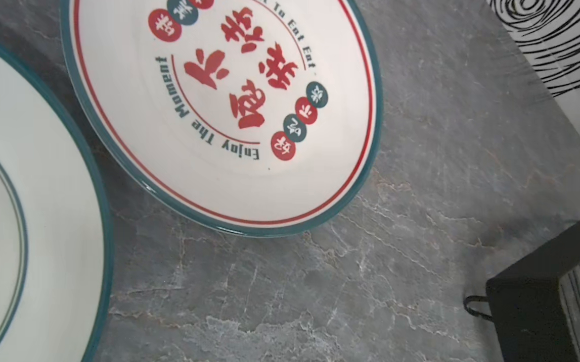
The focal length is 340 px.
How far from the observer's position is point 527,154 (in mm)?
404

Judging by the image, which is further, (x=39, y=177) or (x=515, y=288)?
(x=515, y=288)

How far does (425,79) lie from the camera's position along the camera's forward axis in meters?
0.329

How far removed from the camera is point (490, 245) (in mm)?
334

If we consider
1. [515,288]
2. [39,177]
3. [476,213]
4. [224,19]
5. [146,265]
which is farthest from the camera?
[476,213]

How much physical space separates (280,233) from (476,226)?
0.750ft

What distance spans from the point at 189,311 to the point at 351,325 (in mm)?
112

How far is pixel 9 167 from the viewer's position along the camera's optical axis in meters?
0.140

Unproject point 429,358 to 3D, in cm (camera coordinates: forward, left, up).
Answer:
(26.3, -10.6, -12.8)

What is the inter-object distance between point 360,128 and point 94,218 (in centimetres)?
17.7

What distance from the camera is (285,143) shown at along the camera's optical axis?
8.78 inches

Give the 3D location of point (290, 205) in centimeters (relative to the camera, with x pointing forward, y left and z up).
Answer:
(20.4, 0.1, -1.4)

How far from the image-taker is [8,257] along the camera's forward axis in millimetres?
138

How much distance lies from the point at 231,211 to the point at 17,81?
0.108 m

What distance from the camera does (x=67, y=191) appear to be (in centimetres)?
14.2

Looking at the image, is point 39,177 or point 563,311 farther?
point 563,311

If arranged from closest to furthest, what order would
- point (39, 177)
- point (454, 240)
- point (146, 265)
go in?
point (39, 177) → point (146, 265) → point (454, 240)

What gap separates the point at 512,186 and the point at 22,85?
42.4 centimetres

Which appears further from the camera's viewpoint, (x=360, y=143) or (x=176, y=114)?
(x=360, y=143)

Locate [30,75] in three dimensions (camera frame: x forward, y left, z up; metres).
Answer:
(0.137, 0.109, 0.041)

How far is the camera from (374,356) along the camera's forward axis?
0.235 metres

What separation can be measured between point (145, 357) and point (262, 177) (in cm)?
10.9

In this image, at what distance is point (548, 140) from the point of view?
0.438 meters
